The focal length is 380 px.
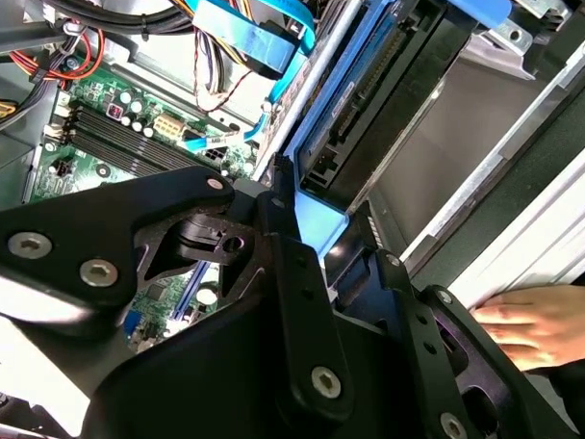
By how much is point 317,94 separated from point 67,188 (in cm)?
27.1

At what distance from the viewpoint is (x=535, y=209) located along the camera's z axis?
0.361 meters

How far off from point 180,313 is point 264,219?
1.066 feet

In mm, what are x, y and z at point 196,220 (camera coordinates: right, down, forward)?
(-25, 0, 101)

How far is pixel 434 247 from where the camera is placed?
17.4cm

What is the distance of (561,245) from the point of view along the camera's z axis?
1.252 ft

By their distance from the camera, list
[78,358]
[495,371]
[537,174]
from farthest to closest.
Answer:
[537,174], [495,371], [78,358]

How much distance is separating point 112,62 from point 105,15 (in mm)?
79

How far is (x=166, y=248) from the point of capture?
0.329ft

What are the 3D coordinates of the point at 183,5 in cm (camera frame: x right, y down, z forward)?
(-6.0, -11.8, 20.7)

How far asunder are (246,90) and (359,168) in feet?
0.609

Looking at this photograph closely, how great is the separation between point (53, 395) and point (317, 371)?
4.4 cm

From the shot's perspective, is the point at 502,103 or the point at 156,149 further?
the point at 156,149

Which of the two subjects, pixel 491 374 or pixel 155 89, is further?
pixel 155 89

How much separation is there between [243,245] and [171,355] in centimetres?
4.8

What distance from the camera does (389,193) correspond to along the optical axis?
26.5cm

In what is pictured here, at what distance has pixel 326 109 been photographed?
0.145m

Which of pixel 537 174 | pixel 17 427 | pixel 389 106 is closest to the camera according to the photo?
pixel 389 106

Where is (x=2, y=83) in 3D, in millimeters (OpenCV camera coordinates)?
(-227, -106, 292)

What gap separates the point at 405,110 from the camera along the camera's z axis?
12.9 centimetres

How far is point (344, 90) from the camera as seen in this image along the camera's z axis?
5.26 inches

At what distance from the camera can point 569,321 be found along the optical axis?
14.91 inches
